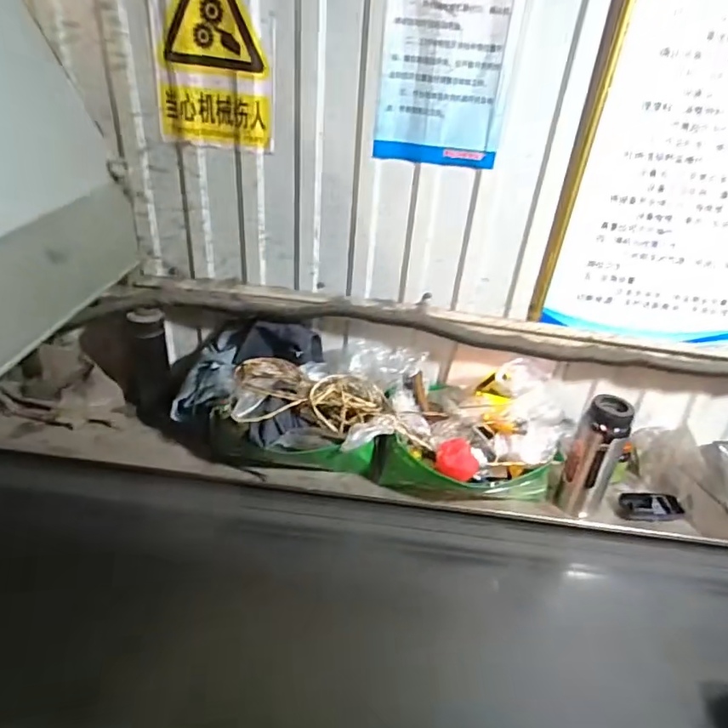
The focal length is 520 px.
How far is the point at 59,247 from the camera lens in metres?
0.623

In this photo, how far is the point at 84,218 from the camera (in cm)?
66.0

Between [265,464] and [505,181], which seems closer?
[505,181]

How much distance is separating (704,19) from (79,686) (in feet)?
3.912

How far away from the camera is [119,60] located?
790 millimetres

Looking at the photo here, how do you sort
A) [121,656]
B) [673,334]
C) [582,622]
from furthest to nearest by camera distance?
[673,334]
[582,622]
[121,656]

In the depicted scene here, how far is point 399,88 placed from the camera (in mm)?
791

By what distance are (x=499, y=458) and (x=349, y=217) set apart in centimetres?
51.6

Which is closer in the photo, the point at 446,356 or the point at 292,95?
the point at 292,95

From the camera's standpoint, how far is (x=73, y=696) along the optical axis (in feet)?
2.132

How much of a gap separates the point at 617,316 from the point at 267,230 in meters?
0.657

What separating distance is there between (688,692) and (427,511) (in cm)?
45.2

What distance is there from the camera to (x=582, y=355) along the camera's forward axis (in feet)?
3.302

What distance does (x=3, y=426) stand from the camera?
1053 millimetres

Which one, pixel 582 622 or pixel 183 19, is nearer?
pixel 183 19

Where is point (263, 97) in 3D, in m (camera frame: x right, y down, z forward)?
(-0.156, -0.414, 0.807)

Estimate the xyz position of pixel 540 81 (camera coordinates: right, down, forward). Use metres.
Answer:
(0.260, -0.417, 0.766)

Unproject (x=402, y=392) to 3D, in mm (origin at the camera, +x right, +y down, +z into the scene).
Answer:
(74, 55, 997)

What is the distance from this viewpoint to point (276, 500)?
92.3 centimetres

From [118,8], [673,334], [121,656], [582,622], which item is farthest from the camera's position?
[673,334]

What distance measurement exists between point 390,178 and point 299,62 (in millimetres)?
218

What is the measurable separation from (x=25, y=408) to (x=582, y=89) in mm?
1180

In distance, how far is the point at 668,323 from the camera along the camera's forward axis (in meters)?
0.960
